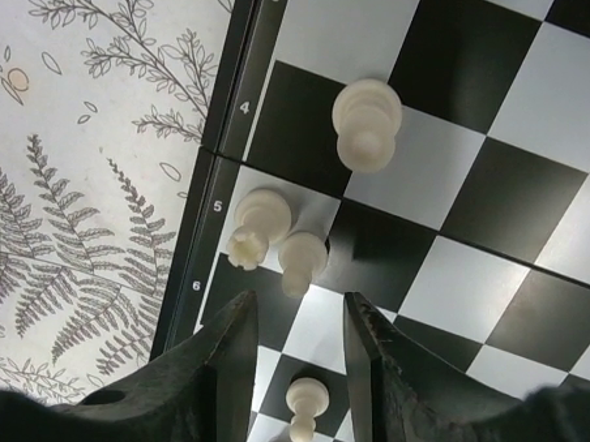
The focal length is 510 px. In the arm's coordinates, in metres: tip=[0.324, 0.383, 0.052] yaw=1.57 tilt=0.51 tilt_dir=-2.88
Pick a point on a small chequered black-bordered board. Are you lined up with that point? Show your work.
Small chequered black-bordered board: pixel (530, 236)
Spot straight below the gripper: (298, 303)
Error right in the picture ≈ 0.068 m
Error up in the picture ≈ 0.017 m
Picture right, in the arm's axes = (cos(yaw), sin(yaw)) = (cos(1.57), sin(1.57)) = (0.001, 1.000)
Picture up, in the arm's axes = (-sin(yaw), cos(yaw)) = (-1.000, 0.001)
Move = error right × picture right + error up × picture up = 0.068 × (0.001, 1.000) + 0.017 × (-1.000, 0.001) = (-0.017, 0.068) m
Goal = tip + move = (0.324, 0.383) + (-0.017, 0.068) = (0.307, 0.451) m
Length of the move = √((-0.017)² + 0.068²) = 0.070 m
Lined up (within 0.02 m)? 0.070 ≥ 0.02, so no
